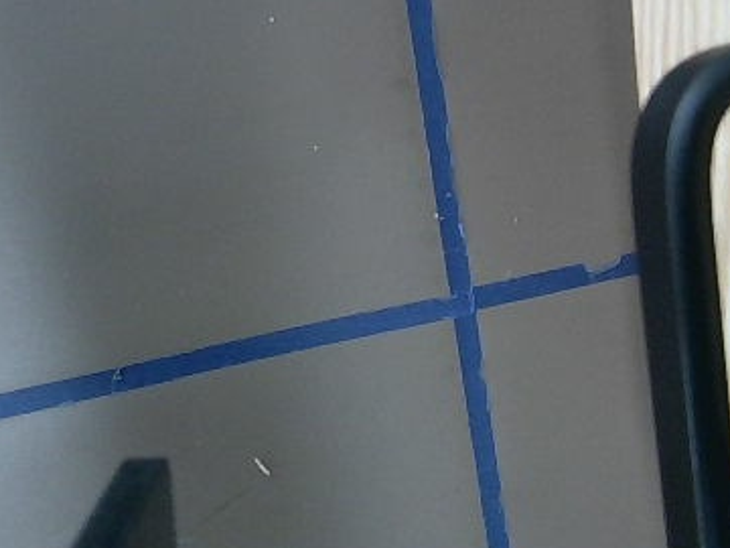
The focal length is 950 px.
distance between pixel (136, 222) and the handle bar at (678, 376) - 0.255 m
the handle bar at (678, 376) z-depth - 0.139 m
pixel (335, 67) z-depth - 0.354 m
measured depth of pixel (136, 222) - 0.355 m
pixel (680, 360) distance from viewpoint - 0.138 m
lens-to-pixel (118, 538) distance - 0.119 m
